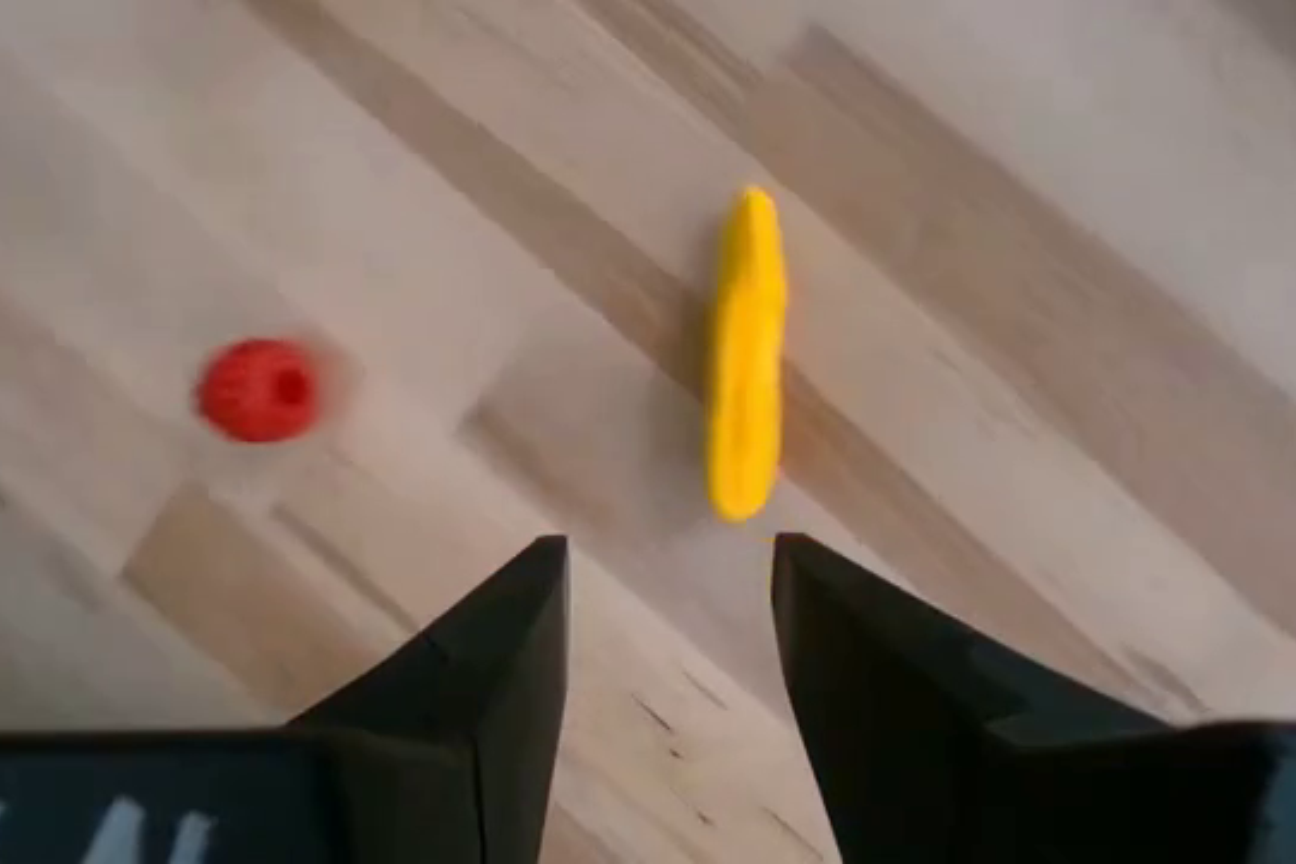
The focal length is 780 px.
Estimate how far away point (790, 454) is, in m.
0.166
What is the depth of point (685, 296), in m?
0.162
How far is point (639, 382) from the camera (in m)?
0.167
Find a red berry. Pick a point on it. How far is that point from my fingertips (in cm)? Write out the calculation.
Where the fingertips would meet: at (682, 565), depth ≈ 10.9 cm
Red berry: at (260, 385), depth ≈ 16.2 cm
Ahead = object depth - fingertip depth = 16.2 - 10.9 = 5.3 cm
Right of the fingertips ≈ -8.3 cm
Down from the fingertips ≈ -2.9 cm
Total distance = sqrt(ahead^2 + right^2 + down^2) = sqrt(5.3^2 + (-8.3)^2 + (-2.9)^2) = 10.3 cm
